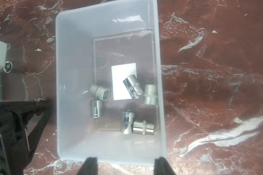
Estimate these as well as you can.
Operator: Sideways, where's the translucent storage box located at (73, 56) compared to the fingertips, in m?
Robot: left 0.063 metres
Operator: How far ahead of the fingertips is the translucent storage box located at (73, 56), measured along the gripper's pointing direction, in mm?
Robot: 120 millimetres
